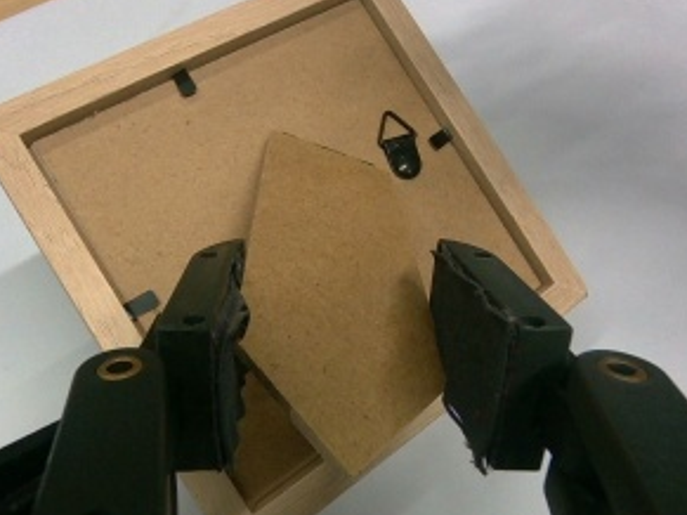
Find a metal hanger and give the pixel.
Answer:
[400, 145]

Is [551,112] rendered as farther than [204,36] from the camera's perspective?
Yes

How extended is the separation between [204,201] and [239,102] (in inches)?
1.16

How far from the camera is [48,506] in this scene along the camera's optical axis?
44 millimetres

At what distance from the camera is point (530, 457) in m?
0.076

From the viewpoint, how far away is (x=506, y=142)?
22.7 cm

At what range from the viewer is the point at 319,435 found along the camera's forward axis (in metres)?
0.075

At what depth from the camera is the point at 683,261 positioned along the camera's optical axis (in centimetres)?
19.3

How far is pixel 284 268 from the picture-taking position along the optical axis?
0.305 feet

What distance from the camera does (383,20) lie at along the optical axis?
0.153 metres

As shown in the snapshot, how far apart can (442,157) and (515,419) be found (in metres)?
0.096

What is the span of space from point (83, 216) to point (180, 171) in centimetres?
2.6

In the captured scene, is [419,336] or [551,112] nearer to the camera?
[419,336]

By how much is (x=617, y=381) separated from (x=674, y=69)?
0.814 feet

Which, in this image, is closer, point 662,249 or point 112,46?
point 662,249

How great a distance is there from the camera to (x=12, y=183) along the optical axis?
9.9cm

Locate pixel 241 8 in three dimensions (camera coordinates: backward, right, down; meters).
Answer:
(-0.135, -0.027, -0.066)

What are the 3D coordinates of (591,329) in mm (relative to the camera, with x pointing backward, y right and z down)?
(-176, 81, 24)
